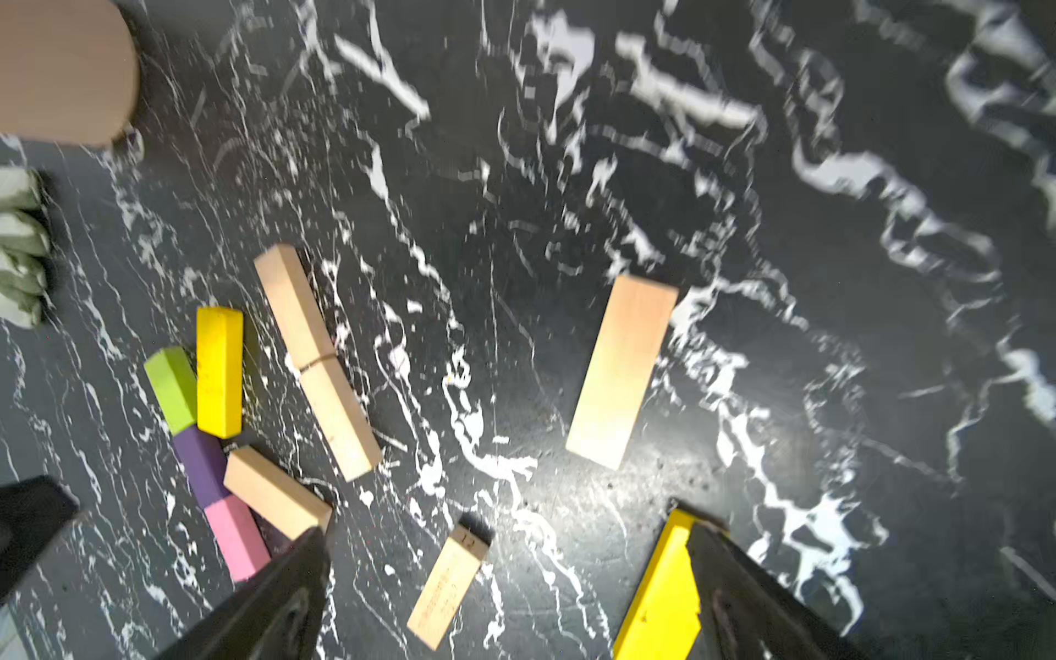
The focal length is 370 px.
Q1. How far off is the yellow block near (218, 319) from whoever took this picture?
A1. approx. 27.3 centimetres

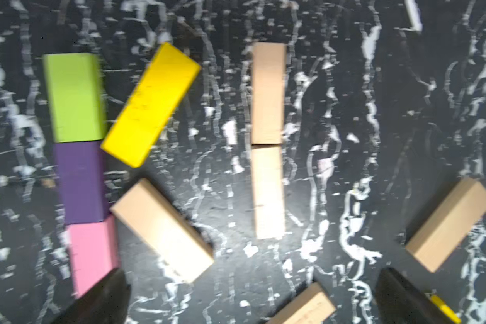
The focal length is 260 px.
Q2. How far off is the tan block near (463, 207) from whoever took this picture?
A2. approx. 24.5 centimetres

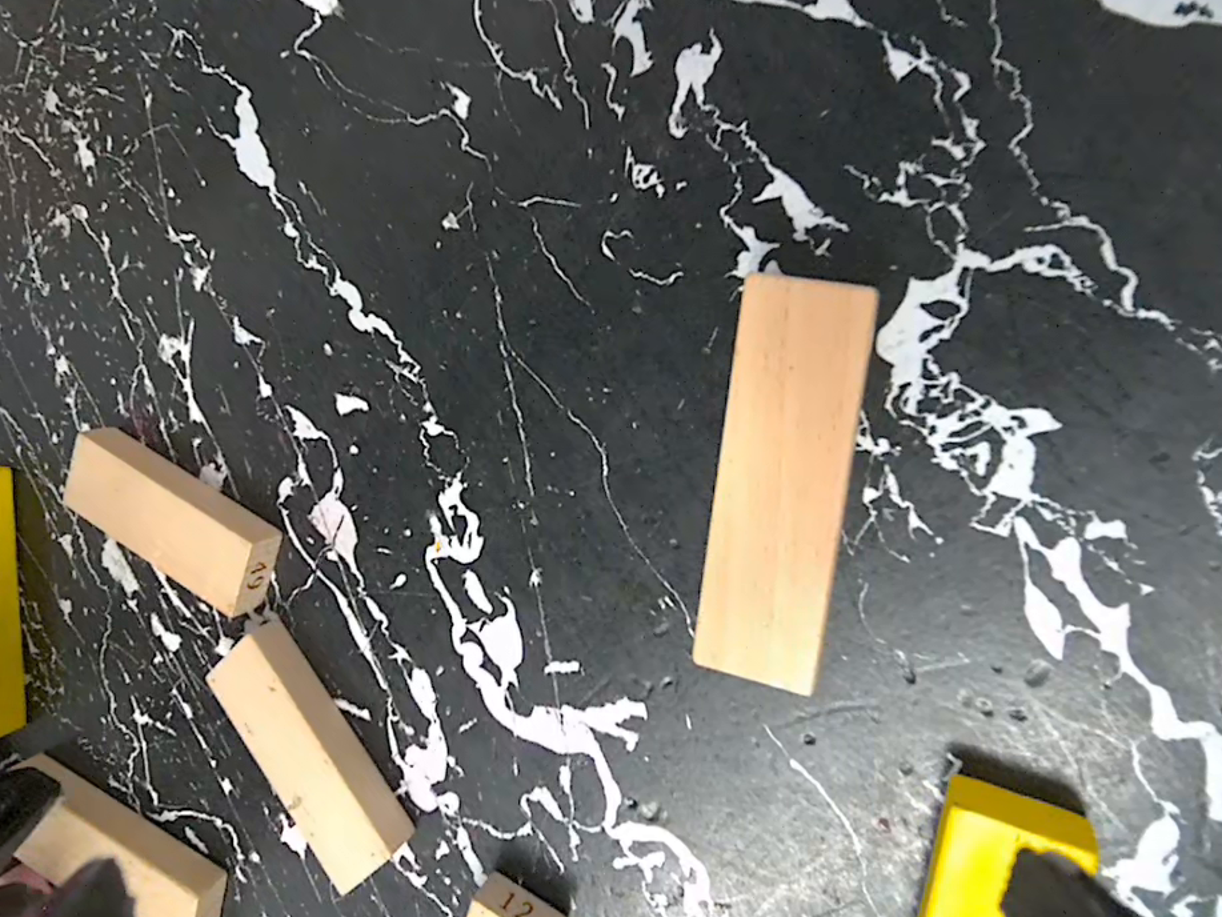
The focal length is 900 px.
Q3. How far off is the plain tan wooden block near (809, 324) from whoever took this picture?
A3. approx. 20.2 centimetres

